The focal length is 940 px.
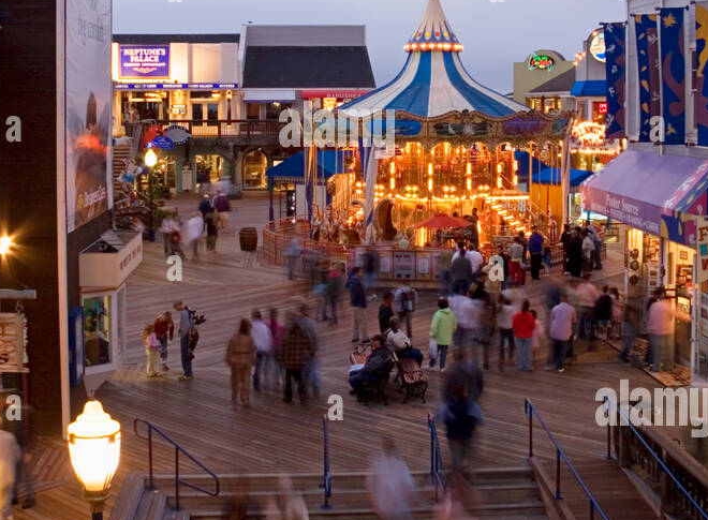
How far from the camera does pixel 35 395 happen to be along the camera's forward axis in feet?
44.4

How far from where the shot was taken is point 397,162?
27.6 meters

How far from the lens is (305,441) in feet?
42.9

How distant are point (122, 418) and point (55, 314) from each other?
1870 millimetres

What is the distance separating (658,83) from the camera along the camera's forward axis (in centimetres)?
1554

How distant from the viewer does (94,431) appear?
5.62 m

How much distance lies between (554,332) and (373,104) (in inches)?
457

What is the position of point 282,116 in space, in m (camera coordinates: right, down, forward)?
(-3.38, -6.81, 44.09)

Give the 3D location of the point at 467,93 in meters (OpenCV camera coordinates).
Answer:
(3.14, -4.62, 25.87)

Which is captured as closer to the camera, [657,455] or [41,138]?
[657,455]

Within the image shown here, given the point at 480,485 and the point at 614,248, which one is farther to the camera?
the point at 614,248

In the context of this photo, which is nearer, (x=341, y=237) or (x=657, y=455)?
(x=657, y=455)

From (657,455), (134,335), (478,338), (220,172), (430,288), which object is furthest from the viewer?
(220,172)

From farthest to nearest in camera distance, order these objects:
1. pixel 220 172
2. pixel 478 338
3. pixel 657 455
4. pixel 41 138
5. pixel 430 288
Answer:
pixel 220 172 > pixel 430 288 > pixel 478 338 > pixel 41 138 > pixel 657 455

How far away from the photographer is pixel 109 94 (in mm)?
16513

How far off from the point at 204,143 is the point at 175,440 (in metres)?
34.8

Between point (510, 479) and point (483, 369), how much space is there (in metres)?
4.33

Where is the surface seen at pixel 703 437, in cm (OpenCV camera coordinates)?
(460, 233, 1275)

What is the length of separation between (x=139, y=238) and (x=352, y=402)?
468 centimetres

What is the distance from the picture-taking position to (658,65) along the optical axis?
1538cm

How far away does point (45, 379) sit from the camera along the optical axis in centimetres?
1353

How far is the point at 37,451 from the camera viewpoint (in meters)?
13.1

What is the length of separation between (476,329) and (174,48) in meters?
35.9
